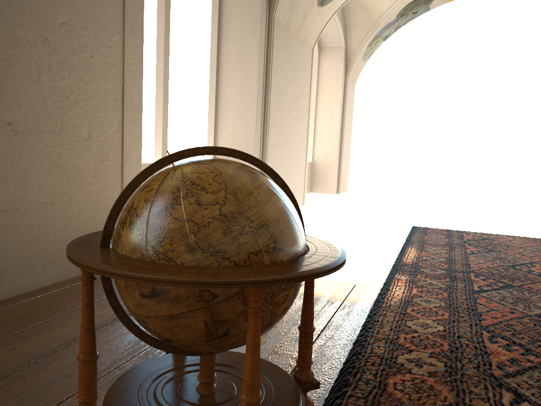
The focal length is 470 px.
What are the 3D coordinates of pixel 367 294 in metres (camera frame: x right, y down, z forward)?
(1.01, 0.86, 4.90)

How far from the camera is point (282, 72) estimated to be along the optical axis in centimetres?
1050

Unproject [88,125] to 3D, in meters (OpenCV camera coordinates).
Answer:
(-1.94, -0.92, 4.99)

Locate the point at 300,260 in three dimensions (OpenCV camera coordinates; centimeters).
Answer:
(13, 20, 197)

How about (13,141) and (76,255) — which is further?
(13,141)

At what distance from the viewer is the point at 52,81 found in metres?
4.49

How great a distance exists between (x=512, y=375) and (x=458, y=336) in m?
0.66

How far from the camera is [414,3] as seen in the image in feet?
52.1

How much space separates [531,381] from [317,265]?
2108 millimetres

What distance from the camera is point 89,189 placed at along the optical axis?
5.09 meters

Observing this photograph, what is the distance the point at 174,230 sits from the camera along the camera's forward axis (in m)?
1.82

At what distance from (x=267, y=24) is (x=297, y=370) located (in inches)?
335

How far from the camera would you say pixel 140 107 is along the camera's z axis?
5935 millimetres

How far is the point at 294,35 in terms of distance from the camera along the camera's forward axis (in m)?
11.0

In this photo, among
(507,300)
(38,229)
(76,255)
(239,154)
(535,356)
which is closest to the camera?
(76,255)

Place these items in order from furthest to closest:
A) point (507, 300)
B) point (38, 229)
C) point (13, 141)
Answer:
1. point (507, 300)
2. point (38, 229)
3. point (13, 141)

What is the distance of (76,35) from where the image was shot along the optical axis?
15.5 ft

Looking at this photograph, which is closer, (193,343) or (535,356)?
(193,343)

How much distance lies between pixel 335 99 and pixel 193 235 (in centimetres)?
1574

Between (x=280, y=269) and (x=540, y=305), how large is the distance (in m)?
4.07

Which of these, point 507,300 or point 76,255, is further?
point 507,300

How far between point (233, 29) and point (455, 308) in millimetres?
7271

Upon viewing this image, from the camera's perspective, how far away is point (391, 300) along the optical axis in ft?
15.3
